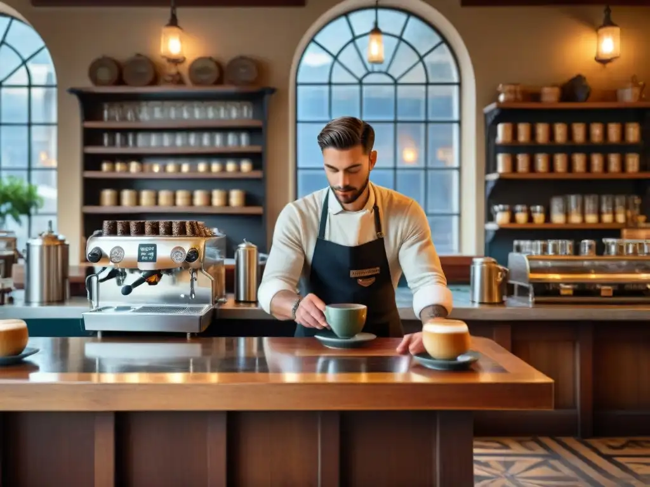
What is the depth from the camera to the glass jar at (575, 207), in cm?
510.5
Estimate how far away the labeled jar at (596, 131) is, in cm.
515.6
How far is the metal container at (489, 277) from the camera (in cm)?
327.1
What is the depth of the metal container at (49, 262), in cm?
308.4
